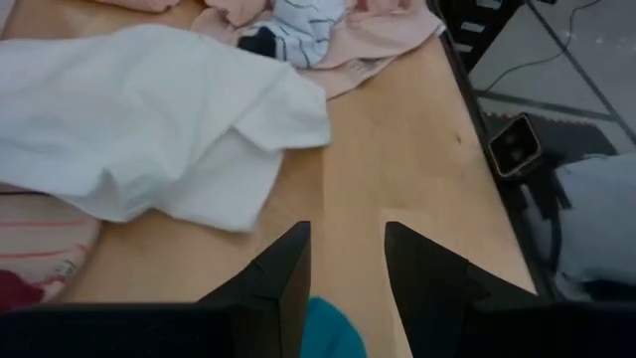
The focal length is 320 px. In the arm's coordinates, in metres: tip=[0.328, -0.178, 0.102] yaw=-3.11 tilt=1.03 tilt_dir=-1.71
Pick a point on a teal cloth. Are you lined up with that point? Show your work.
Teal cloth: at (332, 341)
Spot straight below the gripper: (292, 319)
Error right in the picture ≈ 0.019 m
Error up in the picture ≈ -0.016 m
Picture right, in the arm's axes = (cos(yaw), sin(yaw)) = (cos(-3.11), sin(-3.11)) = (-1.000, -0.032)
Picture up, in the arm's axes = (-sin(yaw), cos(yaw)) = (0.032, -1.000)
Move = error right * picture right + error up * picture up = 0.019 * (-1.000, -0.032) + (-0.016) * (0.032, -1.000) = (-0.020, 0.015) m
Goal = tip + move = (0.328, -0.178) + (-0.020, 0.015) = (0.308, -0.163) m
Distance to move = sqrt((-0.020)^2 + 0.015^2) = 0.025 m
Lined up (within 0.02 m)? 0.025 >= 0.02, so no
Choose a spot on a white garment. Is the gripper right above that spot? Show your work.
White garment: at (153, 118)
Spot straight below the gripper: (292, 319)
Error right in the picture ≈ -0.099 m
Error up in the picture ≈ 0.096 m
Picture right, in the arm's axes = (cos(yaw), sin(yaw)) = (cos(-3.11), sin(-3.11)) = (-1.000, -0.032)
Picture up, in the arm's axes = (-sin(yaw), cos(yaw)) = (0.032, -1.000)
Move = error right * picture right + error up * picture up = -0.099 * (-1.000, -0.032) + 0.096 * (0.032, -1.000) = (0.102, -0.093) m
Goal = tip + move = (0.328, -0.178) + (0.102, -0.093) = (0.430, -0.271) m
Distance to move = sqrt(0.102^2 + (-0.093)^2) = 0.138 m
Lined up (within 0.02 m)? 0.138 >= 0.02, so no
